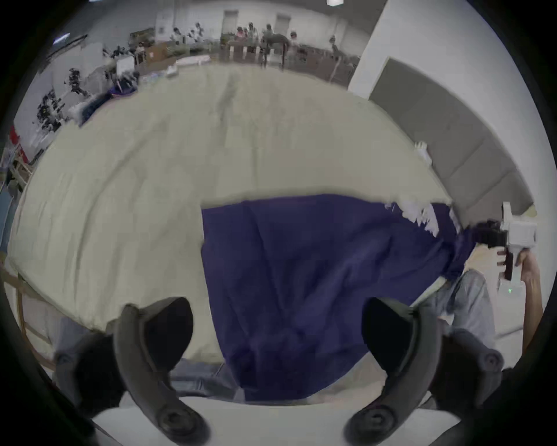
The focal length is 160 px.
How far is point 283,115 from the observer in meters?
0.369

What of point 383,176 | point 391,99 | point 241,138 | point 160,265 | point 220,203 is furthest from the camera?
point 391,99

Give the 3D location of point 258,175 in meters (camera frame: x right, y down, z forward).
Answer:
(-0.032, -0.077, 0.258)

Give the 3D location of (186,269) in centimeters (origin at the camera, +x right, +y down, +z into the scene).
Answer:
(-11.4, 5.7, 17.9)

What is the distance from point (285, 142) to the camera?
0.313m

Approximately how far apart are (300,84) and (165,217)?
789 mm

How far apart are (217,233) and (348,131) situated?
0.463 meters

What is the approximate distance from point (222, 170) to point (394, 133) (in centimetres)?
77.5

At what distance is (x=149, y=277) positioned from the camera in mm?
161

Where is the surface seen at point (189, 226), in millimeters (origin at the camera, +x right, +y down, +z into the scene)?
(-120, 4, 201)

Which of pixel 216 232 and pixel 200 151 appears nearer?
pixel 216 232

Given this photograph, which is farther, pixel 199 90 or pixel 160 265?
pixel 199 90

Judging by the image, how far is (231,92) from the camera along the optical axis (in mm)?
401

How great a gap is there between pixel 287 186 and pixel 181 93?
51.7cm

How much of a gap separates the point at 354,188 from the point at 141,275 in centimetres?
38.2

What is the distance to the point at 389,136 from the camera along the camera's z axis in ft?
1.699

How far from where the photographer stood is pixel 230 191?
0.235m

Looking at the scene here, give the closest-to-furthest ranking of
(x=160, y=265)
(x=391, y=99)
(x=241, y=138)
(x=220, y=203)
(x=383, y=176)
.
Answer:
(x=160, y=265), (x=220, y=203), (x=241, y=138), (x=383, y=176), (x=391, y=99)

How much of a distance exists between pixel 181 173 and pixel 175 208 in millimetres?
66

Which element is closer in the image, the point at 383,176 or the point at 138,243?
the point at 138,243

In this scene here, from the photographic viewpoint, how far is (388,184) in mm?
348

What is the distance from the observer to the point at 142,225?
0.183 m

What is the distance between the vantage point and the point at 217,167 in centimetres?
24.9
